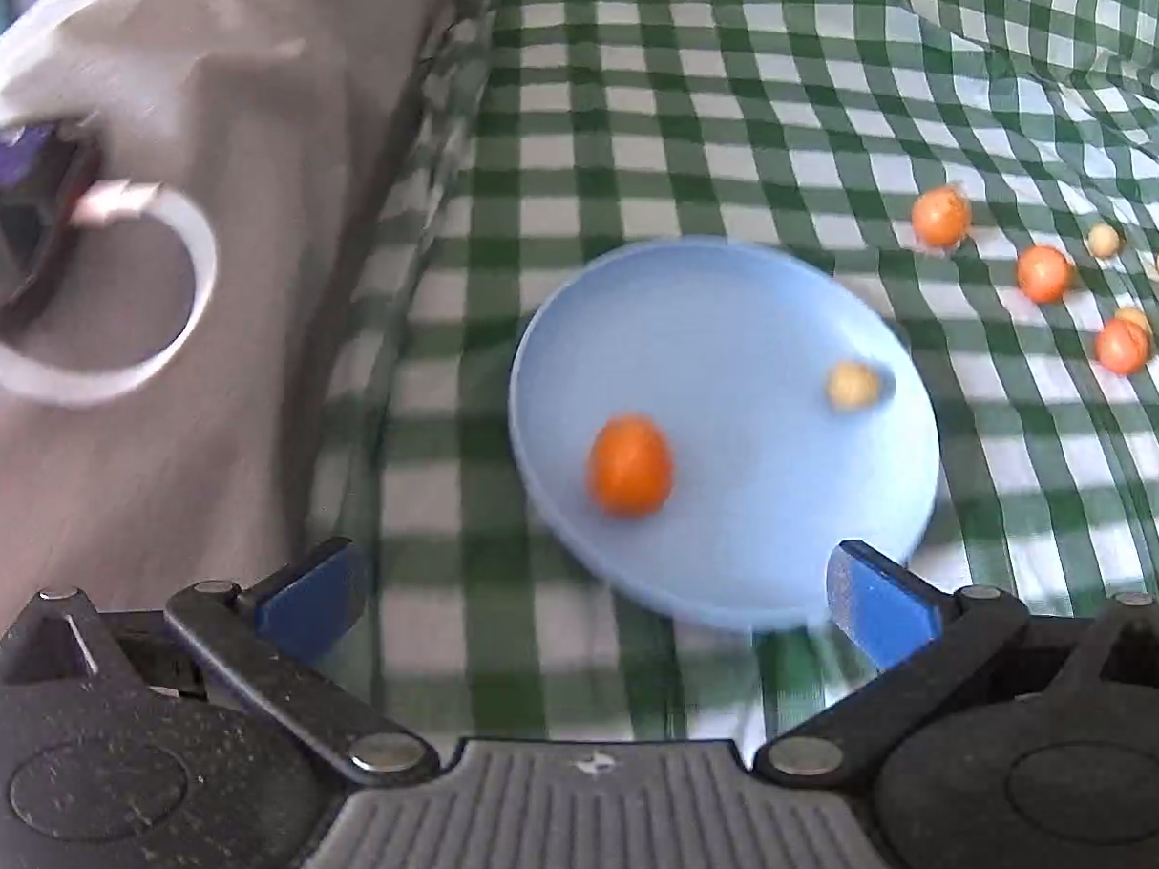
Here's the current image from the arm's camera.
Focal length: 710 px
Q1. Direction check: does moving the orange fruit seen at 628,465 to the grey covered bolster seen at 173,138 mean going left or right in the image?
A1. left

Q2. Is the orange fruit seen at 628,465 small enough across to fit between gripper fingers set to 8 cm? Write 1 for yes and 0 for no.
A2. 1

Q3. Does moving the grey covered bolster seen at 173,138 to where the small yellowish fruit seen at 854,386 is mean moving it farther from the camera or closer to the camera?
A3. farther

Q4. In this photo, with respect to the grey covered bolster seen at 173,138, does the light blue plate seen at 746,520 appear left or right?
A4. right

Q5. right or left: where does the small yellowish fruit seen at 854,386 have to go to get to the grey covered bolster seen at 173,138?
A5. left

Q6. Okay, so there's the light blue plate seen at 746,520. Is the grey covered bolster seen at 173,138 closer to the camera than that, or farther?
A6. closer

